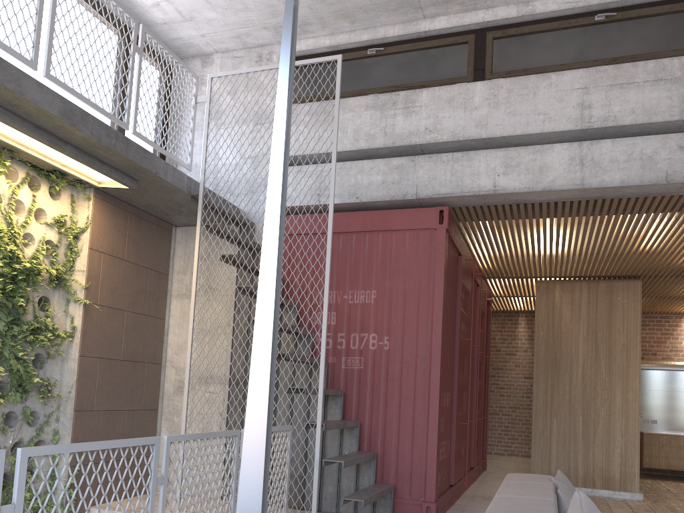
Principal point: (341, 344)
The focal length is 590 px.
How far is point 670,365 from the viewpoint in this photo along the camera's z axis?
11.4 meters

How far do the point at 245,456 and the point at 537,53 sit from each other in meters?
5.36

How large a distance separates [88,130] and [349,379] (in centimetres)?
320

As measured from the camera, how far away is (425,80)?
236 inches

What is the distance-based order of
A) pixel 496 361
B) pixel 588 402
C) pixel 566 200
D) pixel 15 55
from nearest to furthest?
pixel 15 55, pixel 566 200, pixel 588 402, pixel 496 361

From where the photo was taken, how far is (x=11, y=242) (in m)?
4.84

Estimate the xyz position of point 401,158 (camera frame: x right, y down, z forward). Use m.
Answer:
(0.60, -1.87, 5.90)

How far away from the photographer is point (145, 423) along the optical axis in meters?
6.27

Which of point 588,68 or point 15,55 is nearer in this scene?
point 15,55

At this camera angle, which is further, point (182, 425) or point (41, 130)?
point (182, 425)

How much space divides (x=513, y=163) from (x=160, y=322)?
13.2 feet

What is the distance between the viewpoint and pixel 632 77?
524cm

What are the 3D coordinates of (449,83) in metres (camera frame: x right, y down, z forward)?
(1.08, -2.62, 5.87)

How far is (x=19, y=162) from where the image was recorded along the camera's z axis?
4923 millimetres

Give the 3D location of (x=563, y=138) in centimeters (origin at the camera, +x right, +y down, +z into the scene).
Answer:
(210, -196, 556)

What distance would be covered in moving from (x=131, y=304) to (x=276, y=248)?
4497 mm

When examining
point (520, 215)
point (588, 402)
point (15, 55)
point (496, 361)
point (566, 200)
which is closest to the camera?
point (15, 55)

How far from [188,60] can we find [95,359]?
377 cm

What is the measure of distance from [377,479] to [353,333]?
149 cm

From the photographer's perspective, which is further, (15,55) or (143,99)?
(143,99)

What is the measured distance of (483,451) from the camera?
10.0 meters

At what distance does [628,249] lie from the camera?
7334 mm

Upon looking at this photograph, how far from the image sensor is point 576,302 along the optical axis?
8889 millimetres
